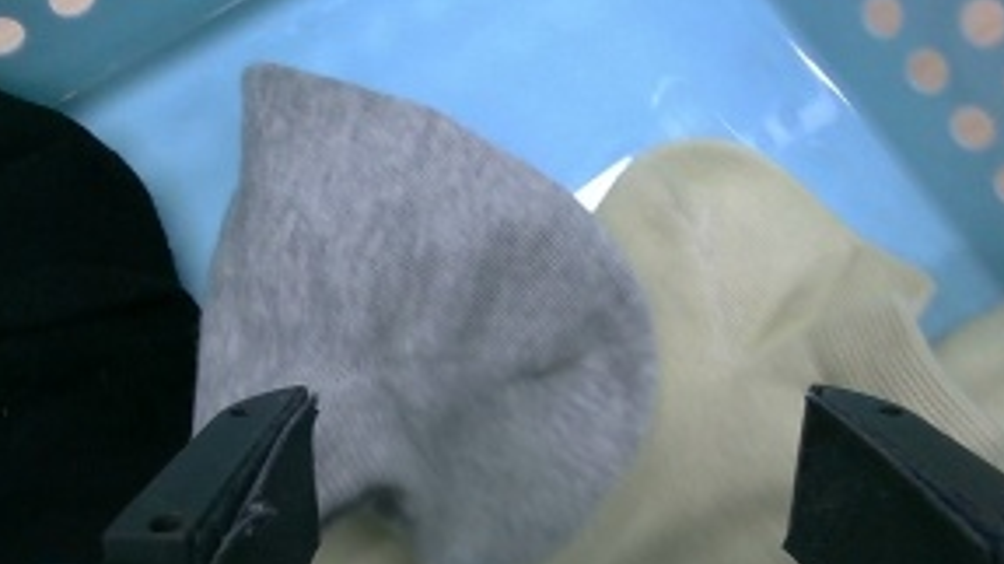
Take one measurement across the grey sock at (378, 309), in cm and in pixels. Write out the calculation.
Actual size ≈ 8.6 cm
Edges: (231, 214), (625, 469)
Apparent size = √((625 − 231)² + (469 − 214)²) = 469 px
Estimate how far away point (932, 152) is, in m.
0.166
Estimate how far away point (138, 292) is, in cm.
13.7
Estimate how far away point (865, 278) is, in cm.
16.1
